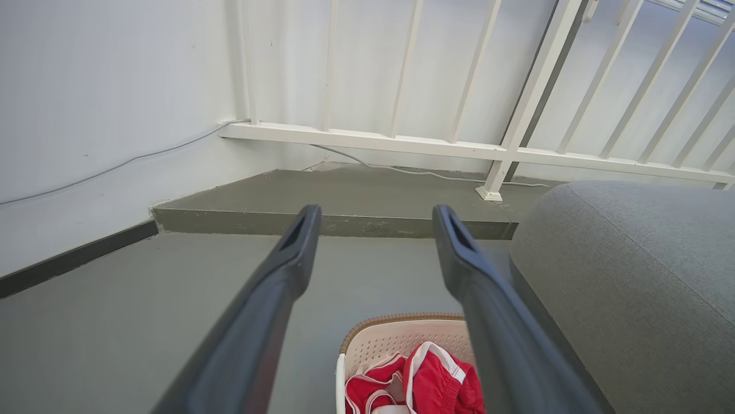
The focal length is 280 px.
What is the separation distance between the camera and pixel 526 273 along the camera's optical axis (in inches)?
24.22

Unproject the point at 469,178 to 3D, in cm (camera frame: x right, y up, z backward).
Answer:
(39.6, 7.7, -107.2)

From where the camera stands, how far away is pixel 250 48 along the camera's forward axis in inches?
25.91

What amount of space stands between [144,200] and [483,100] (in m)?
1.08

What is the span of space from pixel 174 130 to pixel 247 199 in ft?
0.78

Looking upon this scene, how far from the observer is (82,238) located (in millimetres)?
582

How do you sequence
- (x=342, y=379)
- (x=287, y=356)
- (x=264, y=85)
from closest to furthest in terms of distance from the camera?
1. (x=342, y=379)
2. (x=287, y=356)
3. (x=264, y=85)

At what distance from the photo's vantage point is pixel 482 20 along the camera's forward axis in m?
0.86

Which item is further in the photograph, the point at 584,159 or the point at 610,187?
the point at 584,159

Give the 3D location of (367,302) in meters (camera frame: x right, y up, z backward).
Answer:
(0.004, -0.234, -0.631)

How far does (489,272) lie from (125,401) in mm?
605

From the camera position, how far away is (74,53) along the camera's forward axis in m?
0.45

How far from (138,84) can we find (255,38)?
28.5 cm

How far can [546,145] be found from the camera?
42.96 inches

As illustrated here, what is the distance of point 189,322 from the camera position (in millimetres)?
536

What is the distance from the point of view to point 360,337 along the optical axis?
0.43 m

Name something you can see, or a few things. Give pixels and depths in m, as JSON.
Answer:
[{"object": "white railing", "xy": [401, 144], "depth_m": 0.811}]
